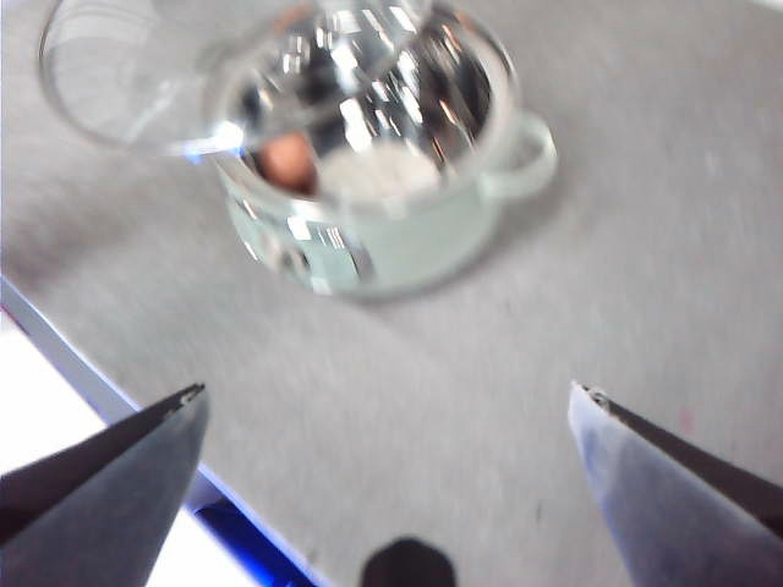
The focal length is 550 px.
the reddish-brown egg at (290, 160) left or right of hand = left
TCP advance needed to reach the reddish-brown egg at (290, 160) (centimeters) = 34.7
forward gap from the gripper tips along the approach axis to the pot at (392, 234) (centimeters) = 25.3
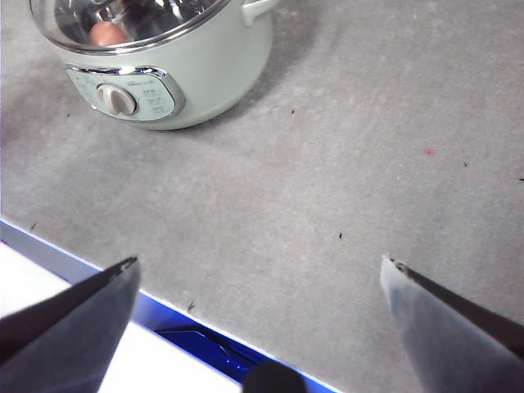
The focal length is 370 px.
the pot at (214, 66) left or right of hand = left
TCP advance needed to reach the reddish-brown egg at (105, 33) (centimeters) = 33.7
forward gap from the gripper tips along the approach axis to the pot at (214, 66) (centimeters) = 27.5
